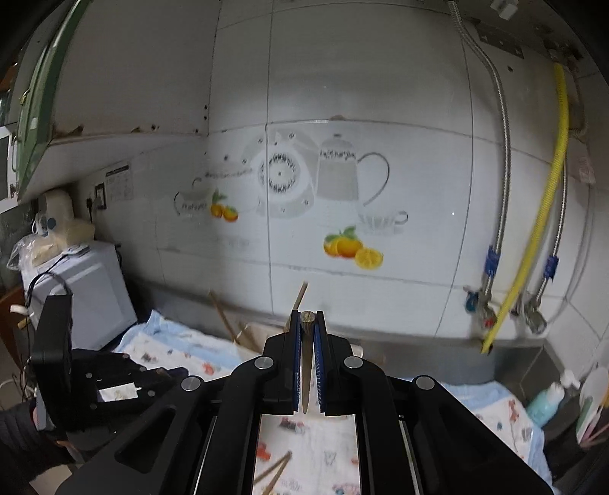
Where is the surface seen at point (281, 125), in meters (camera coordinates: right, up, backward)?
(-0.036, 0.216, -0.333)

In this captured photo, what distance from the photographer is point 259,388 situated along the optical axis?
6.7cm

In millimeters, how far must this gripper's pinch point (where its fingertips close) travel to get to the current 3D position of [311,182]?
276

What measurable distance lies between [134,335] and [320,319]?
0.646 meters

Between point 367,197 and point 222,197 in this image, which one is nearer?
point 367,197

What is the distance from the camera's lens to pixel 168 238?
0.494 meters

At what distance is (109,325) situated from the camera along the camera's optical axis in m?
0.452

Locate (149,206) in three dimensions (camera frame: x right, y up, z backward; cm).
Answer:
(-38.4, 13.1, -47.8)

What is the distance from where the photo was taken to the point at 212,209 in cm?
42.7

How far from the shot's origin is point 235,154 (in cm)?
37.3

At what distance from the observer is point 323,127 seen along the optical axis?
0.318 m

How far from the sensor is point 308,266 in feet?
1.350

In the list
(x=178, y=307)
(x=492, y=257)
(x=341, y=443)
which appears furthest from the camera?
(x=178, y=307)

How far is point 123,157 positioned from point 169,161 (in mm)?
185

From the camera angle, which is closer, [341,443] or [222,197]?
[341,443]

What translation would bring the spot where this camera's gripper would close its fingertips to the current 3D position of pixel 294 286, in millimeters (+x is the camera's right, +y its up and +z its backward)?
(-18, -14, -306)

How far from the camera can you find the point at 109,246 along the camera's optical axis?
457mm

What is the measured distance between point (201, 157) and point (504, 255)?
1.911ft

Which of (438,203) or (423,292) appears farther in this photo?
(423,292)

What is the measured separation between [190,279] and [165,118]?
369mm

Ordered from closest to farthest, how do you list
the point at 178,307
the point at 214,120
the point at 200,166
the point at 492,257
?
the point at 492,257 → the point at 214,120 → the point at 200,166 → the point at 178,307

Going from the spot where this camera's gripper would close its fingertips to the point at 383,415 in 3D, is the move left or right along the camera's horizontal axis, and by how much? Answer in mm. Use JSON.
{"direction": "right", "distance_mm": 21}

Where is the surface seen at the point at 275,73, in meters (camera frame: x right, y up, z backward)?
(-0.048, 0.310, -0.298)

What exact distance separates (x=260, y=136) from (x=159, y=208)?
1.004ft

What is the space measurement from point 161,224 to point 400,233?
0.513m

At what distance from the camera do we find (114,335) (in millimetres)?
468

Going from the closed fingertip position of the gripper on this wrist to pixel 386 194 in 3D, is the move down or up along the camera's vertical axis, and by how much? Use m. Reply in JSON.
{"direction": "up", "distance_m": 0.133}
